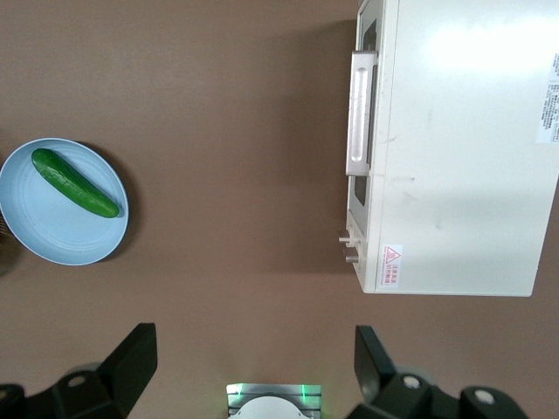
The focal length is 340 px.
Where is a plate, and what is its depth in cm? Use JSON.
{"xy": [58, 230], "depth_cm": 60.8}
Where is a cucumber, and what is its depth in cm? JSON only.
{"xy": [53, 168], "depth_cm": 54.7}
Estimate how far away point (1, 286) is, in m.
0.650
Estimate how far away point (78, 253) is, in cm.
61.3
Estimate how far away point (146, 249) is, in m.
0.622
